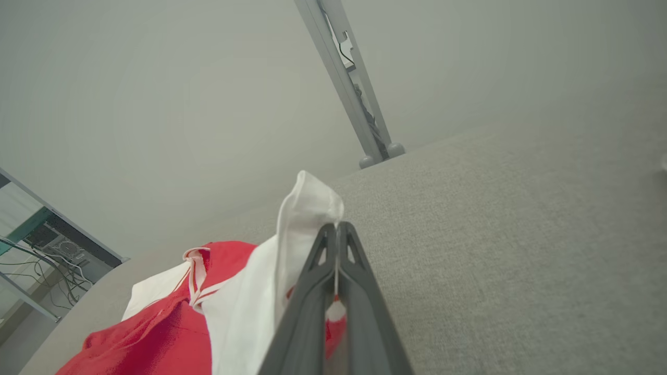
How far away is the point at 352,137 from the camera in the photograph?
60.9 centimetres

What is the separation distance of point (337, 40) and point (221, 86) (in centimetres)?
26.8

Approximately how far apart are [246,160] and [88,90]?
0.389 m

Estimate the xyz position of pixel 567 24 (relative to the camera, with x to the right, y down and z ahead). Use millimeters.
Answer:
(427, -299, 435)

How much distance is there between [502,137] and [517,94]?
1.146 feet

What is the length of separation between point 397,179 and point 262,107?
40.1 cm

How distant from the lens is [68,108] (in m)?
0.591

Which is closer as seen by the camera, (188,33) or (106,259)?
(188,33)

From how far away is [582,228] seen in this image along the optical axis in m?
0.156

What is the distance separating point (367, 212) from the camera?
26.8 centimetres

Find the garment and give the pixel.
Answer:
(244, 302)

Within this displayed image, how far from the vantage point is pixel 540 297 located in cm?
13.9

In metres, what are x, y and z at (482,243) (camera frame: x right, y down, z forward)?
(0.106, 0.039, 0.180)

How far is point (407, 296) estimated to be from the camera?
0.174 meters

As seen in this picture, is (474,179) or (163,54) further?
(163,54)

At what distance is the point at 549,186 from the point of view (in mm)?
192

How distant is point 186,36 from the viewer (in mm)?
499

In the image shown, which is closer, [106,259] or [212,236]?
[212,236]
